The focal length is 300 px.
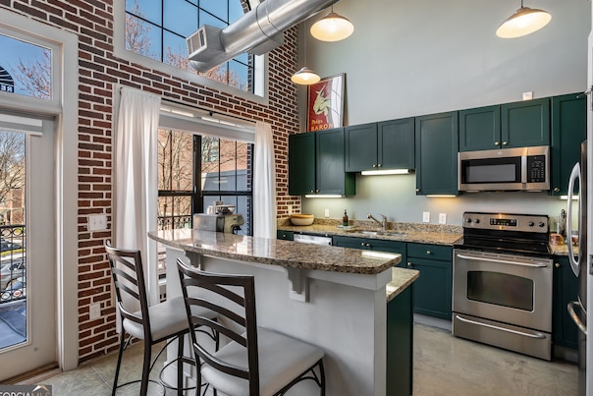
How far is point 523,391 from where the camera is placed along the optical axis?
214cm

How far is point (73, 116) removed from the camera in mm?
2492

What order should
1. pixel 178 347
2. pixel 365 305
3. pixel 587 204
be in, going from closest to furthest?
pixel 365 305, pixel 587 204, pixel 178 347

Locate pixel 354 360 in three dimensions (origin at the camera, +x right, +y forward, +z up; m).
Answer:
(0.27, 1.37, -0.73)

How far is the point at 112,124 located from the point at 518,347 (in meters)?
4.08

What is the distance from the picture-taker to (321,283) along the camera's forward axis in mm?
1456

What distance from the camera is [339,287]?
1.40 meters

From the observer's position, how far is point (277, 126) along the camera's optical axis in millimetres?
4501

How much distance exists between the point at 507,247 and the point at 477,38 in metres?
2.37

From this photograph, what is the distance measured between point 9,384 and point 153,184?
1.78m

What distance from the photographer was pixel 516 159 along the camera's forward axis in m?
2.92

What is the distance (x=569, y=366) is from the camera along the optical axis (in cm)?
244

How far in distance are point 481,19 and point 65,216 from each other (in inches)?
181

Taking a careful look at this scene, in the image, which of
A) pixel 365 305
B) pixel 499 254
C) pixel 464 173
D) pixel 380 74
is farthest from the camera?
pixel 380 74

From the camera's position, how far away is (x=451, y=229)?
3.58m

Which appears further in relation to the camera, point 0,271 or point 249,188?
point 249,188

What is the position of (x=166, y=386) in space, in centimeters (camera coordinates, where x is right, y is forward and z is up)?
(-86, 204, -125)

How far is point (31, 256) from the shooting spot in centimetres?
244

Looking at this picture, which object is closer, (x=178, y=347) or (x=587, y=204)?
(x=587, y=204)

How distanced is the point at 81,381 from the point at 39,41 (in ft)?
8.49

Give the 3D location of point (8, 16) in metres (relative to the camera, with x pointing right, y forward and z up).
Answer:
(-2.02, 2.18, 1.28)

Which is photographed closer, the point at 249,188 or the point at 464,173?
the point at 464,173

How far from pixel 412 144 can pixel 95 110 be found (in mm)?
3216
